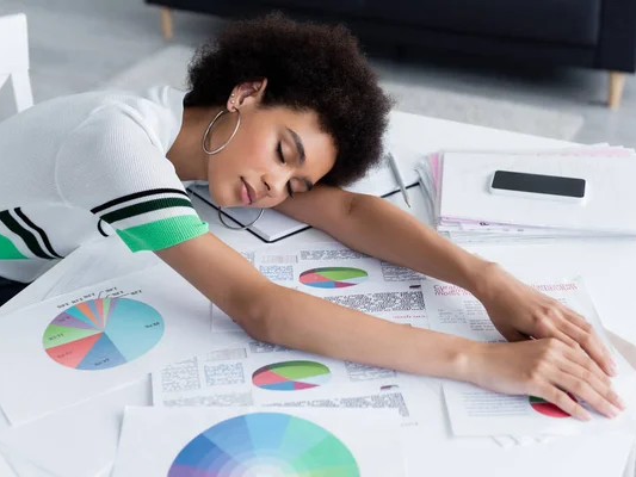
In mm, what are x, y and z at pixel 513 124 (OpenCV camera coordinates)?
(606, -353, 2675)

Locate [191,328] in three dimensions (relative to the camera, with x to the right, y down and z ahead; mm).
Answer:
(-147, 105, 1006)

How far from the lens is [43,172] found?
3.76 ft

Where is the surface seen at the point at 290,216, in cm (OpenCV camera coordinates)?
(-4, -3, 128)

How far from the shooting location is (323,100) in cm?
127

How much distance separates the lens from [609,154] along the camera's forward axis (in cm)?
138

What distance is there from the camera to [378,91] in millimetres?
1358

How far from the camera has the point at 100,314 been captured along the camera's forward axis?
1.01 meters

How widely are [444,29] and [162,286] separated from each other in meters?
2.08

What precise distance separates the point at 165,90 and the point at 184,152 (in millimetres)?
98

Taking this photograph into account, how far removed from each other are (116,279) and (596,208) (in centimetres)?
68

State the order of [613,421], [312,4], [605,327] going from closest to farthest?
1. [613,421]
2. [605,327]
3. [312,4]

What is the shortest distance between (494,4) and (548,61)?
0.85 feet

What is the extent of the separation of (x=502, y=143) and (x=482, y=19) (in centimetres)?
150

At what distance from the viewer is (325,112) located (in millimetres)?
1278

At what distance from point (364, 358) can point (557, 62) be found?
2.15 metres

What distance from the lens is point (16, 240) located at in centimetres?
124

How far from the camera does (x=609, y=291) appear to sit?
1095 mm

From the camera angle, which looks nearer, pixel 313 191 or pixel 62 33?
pixel 313 191

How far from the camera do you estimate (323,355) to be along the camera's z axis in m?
0.96

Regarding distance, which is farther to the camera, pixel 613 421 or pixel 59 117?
pixel 59 117

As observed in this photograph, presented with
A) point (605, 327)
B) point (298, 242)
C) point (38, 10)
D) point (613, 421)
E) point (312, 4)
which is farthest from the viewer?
point (38, 10)

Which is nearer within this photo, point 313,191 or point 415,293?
point 415,293
